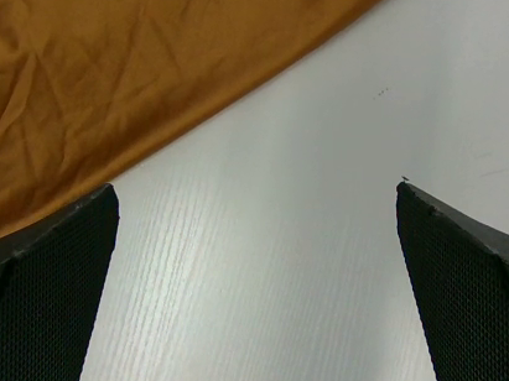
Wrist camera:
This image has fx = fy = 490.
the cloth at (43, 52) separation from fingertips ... 364 mm
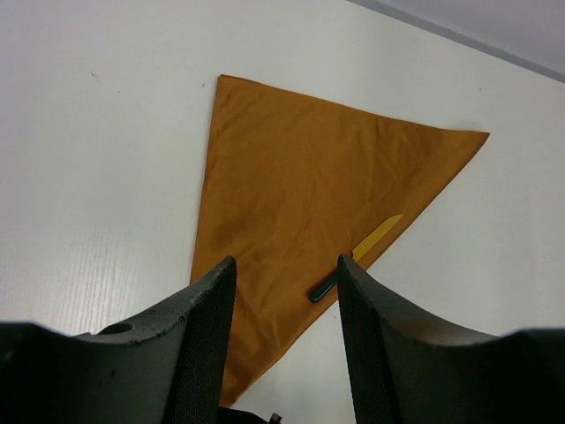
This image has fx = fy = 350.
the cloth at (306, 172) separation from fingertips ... 350 mm
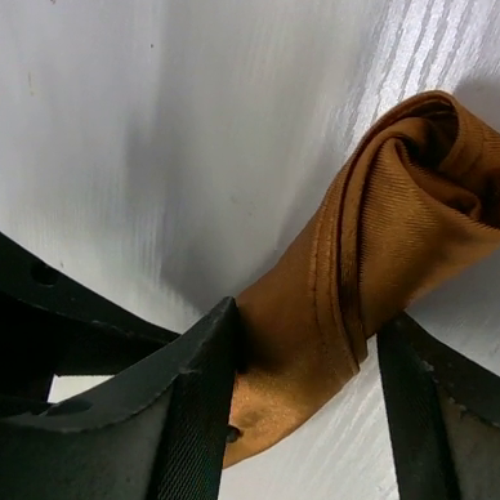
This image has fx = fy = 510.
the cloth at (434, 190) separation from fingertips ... 58 mm
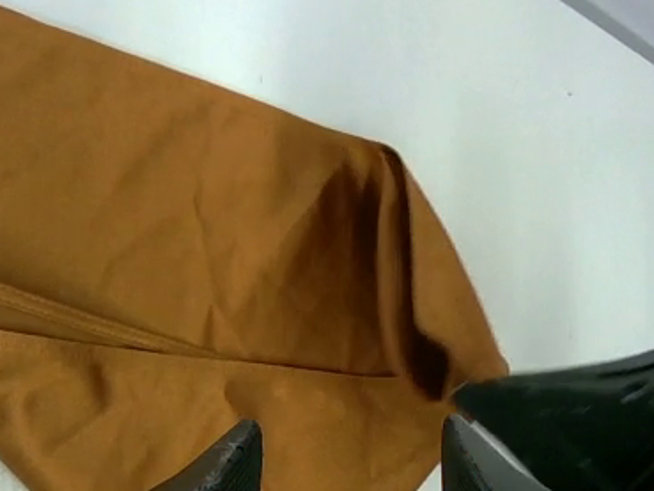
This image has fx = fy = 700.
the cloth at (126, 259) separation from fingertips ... 213 mm
